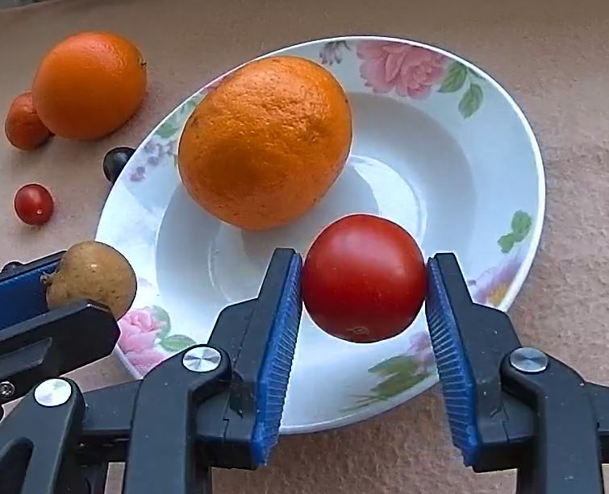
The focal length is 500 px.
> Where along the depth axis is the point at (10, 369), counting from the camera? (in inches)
Around 4.5 in.
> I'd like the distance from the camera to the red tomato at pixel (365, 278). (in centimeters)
Depth: 11.4 cm.
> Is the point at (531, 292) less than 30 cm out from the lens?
yes
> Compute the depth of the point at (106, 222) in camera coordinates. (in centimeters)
20.6 cm.
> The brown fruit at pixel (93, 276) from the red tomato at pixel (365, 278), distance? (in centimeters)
I'd say 8.0 cm.
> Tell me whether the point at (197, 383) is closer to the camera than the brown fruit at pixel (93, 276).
yes
